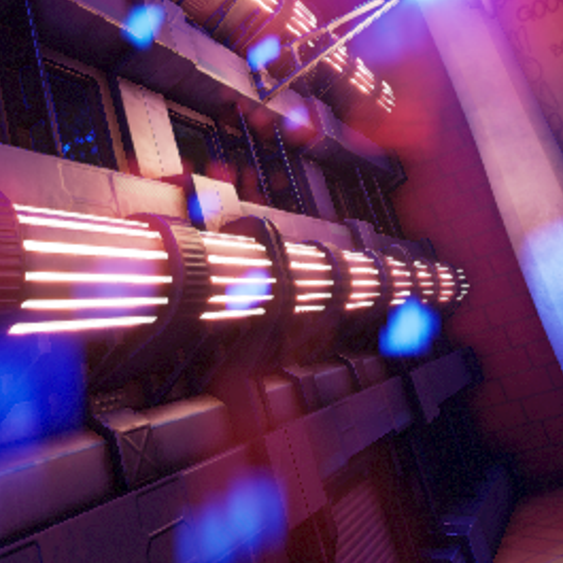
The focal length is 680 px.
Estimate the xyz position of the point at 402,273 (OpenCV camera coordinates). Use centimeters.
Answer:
(182, -22, 1059)

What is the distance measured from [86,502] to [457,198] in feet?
41.6

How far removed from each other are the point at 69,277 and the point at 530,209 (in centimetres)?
791

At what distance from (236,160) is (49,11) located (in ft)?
14.0

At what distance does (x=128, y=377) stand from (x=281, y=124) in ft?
19.4

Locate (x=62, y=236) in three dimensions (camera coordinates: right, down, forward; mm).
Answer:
(-1265, -278, 3884)

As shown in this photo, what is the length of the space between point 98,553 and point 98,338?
122 cm

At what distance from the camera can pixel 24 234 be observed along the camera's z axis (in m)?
3.61

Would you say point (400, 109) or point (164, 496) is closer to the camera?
point (164, 496)

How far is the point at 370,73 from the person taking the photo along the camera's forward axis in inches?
572

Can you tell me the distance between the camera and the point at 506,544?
39.9ft

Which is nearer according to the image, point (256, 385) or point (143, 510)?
point (143, 510)

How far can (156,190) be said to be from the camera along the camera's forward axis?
6.02 m

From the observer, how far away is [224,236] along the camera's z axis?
5.87m

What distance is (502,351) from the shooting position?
15365 millimetres

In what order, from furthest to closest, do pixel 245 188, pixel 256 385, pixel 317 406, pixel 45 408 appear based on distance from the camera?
pixel 245 188, pixel 317 406, pixel 256 385, pixel 45 408

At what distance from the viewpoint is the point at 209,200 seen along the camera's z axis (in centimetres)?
658

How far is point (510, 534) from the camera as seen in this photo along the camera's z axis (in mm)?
12637

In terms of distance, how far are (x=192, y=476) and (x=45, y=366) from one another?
4.88 ft

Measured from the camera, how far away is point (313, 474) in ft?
22.0

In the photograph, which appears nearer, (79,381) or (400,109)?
(79,381)

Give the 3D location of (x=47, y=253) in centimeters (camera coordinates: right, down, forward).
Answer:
(-129, -17, 373)

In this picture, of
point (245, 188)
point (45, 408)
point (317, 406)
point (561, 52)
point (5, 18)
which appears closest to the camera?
point (45, 408)
